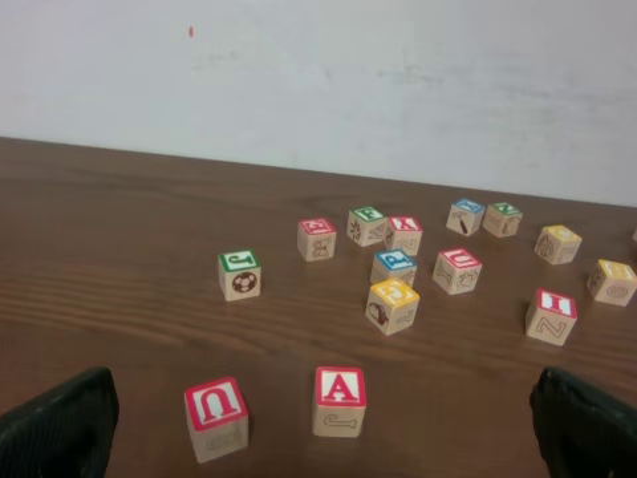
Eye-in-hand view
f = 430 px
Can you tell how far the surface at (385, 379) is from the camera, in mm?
312
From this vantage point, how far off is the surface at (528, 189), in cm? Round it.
62
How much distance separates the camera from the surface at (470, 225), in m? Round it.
0.49
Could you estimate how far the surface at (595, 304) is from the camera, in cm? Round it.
41
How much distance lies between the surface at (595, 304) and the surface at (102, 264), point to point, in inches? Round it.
18
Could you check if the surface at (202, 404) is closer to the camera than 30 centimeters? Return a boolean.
true
